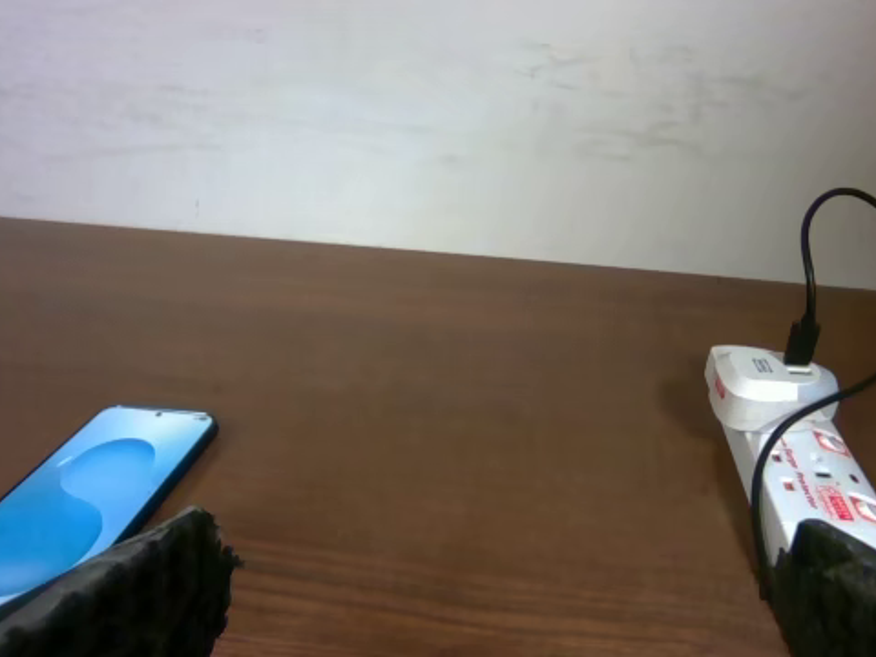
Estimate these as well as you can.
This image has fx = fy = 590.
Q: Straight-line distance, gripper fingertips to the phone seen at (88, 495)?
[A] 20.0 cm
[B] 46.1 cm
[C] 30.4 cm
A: C
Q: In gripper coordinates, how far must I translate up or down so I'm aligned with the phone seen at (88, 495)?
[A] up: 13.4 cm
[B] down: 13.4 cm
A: B
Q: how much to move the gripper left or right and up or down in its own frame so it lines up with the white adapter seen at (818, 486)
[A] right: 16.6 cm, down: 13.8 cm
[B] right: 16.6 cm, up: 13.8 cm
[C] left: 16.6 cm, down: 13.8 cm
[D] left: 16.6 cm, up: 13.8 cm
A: A
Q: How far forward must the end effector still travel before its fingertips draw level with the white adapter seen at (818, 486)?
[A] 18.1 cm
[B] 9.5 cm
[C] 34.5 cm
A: A
